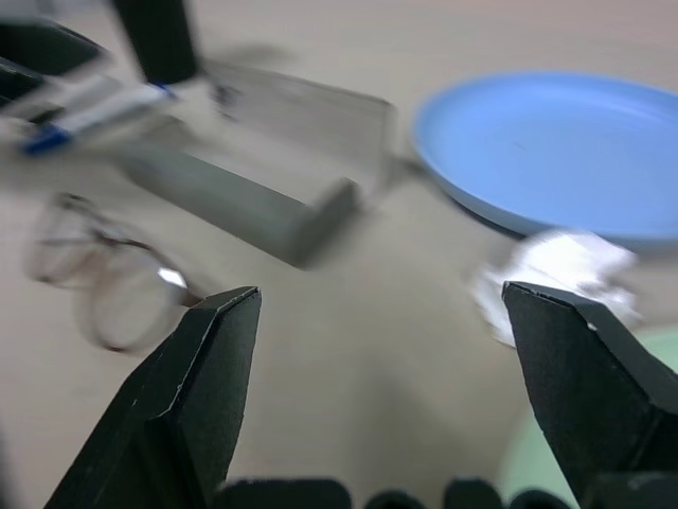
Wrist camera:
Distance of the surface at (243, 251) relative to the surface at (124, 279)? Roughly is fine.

0.06m

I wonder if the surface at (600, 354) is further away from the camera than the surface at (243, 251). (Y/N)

N

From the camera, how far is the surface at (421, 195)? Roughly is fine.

0.25m

